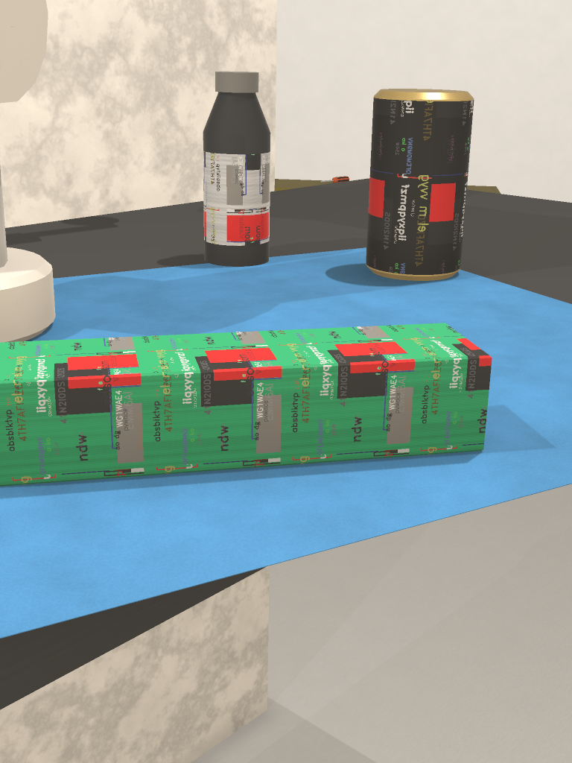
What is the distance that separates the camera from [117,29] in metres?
1.048

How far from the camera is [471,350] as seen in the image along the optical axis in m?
0.367

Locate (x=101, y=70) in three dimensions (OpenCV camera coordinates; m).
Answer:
(-0.201, -0.339, 1.046)

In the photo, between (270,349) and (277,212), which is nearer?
(270,349)

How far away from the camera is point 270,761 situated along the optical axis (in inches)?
57.37

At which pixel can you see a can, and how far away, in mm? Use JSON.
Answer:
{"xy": [418, 182], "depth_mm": 623}

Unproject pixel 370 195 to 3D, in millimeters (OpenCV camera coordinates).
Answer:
(58, -127, 653)

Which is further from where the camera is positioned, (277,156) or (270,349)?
(277,156)

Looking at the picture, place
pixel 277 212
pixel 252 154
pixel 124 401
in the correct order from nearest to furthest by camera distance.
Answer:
pixel 124 401 < pixel 252 154 < pixel 277 212

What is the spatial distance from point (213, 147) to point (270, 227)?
7.03 inches

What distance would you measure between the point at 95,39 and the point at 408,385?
2.649 ft

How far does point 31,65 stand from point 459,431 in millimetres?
290

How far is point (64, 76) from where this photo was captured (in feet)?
3.323

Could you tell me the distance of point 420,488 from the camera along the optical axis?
342 mm

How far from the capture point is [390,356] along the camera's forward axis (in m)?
0.358

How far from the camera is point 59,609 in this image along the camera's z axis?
0.867 ft

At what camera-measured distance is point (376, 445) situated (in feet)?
1.191

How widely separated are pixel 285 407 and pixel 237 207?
344mm
